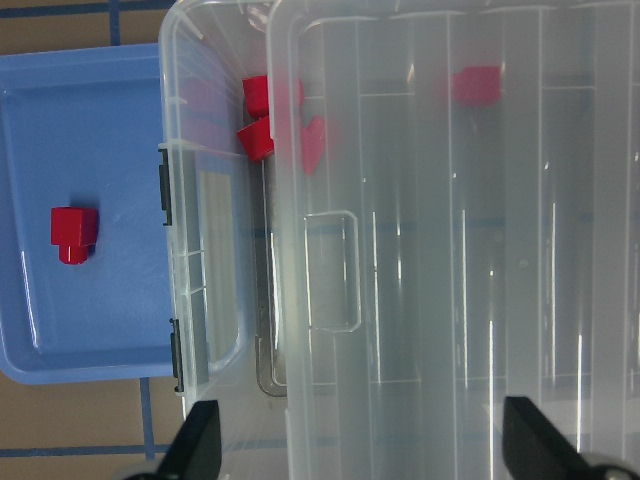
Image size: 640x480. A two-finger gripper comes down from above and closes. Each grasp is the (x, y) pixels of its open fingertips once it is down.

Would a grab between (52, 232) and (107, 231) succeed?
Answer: Yes

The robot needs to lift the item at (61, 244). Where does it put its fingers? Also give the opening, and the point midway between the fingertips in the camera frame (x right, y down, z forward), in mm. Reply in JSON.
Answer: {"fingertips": [[68, 199], [88, 268]], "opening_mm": 71, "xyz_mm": [-245, -8, 465]}

